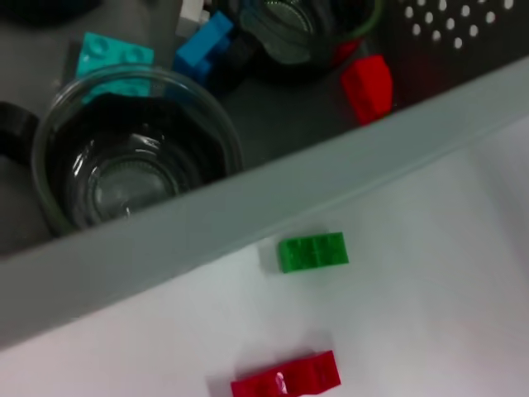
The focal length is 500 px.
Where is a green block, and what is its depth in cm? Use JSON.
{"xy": [324, 250], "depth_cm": 24.3}
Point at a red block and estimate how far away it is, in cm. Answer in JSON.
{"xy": [311, 375], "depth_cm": 22.4}
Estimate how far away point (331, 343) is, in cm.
24.1
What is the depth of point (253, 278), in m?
0.237
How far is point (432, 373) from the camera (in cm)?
25.4
